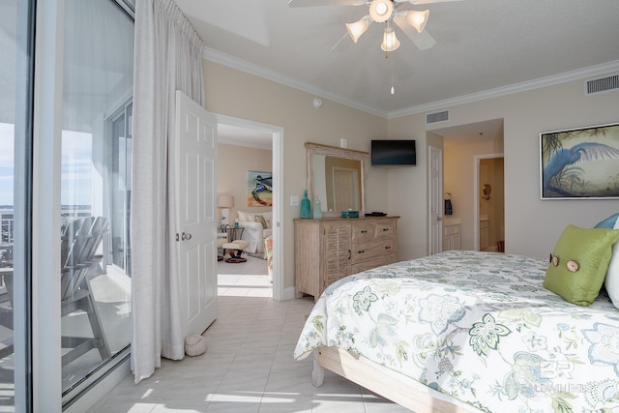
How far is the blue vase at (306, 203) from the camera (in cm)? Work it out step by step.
Endpoints: (305, 189), (305, 218)
Physical size ~ 36.6 cm
Size in the image = 218 - 189 = 29 px
Focal length ~ 320 px
Depth = focal length * physical size / size in the image = 320 * 36.6 / 29 = 403.9 cm
